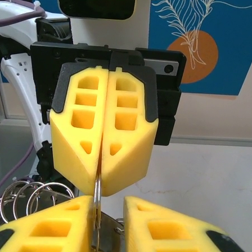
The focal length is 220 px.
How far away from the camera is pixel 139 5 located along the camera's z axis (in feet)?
0.44

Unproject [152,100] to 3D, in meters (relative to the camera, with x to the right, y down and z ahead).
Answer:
(0.013, -0.012, 0.109)

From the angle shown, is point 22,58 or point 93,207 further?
point 22,58

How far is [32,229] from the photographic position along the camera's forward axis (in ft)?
0.20

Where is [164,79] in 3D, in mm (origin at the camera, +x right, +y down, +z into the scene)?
(27, -32, 156)

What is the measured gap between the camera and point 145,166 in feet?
0.35

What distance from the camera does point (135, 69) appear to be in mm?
122

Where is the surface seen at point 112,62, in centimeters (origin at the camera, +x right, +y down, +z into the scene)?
(-0.8, -3.6, 12.4)

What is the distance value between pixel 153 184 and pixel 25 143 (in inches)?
15.20

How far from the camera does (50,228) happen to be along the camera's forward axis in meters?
0.07

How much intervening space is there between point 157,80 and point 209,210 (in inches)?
18.02

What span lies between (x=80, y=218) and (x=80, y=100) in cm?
5.7

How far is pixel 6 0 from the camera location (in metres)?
0.36

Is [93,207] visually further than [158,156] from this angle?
No

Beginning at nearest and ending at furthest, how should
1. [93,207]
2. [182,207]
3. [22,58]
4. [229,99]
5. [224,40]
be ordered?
[93,207]
[22,58]
[182,207]
[224,40]
[229,99]

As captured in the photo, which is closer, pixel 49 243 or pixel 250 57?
pixel 49 243

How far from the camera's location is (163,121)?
0.16m

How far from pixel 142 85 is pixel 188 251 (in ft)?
0.26

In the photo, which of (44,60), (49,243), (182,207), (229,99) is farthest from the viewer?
(229,99)

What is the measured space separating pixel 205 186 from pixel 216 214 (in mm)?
80

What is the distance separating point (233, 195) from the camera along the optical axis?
0.57 meters

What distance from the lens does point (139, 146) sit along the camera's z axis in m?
0.09
